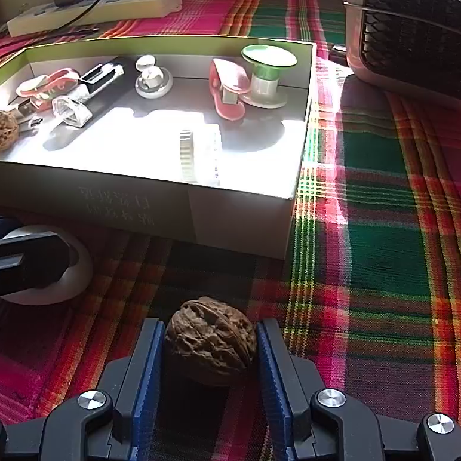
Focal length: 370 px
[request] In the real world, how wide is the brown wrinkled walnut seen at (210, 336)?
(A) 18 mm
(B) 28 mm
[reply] B
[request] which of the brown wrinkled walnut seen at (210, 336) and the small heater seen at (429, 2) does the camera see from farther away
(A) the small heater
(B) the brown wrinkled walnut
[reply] A
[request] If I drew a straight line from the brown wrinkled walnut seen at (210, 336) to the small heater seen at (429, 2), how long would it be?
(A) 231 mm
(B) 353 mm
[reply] A
